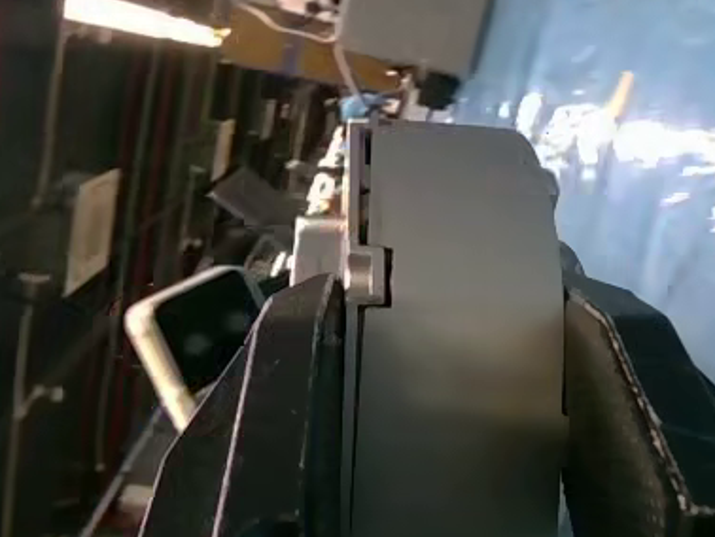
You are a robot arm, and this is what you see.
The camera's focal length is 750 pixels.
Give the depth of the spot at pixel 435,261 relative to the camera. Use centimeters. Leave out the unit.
8.8
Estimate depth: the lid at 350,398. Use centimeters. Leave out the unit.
8.4
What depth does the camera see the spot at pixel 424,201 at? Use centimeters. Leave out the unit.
9.4
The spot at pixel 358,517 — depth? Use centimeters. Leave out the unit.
8.5
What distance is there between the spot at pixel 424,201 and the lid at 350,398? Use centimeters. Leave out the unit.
2.7
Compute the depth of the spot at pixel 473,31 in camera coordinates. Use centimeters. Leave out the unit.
90.1
